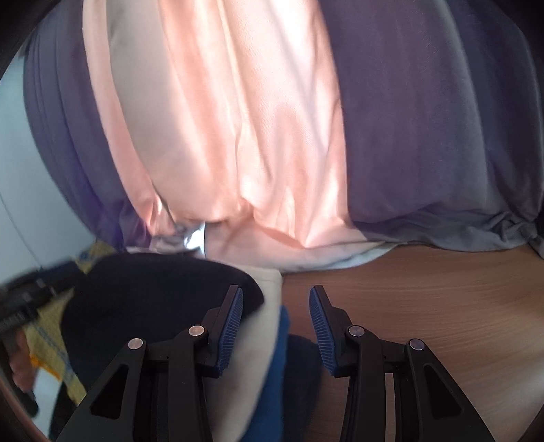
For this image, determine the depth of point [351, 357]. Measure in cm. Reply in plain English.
About 6.0 cm.
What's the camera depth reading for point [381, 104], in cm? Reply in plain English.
Depth: 21.0 cm.
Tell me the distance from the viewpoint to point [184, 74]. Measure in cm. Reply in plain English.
Roughly 21.8 cm.
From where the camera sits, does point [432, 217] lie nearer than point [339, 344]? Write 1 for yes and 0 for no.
0
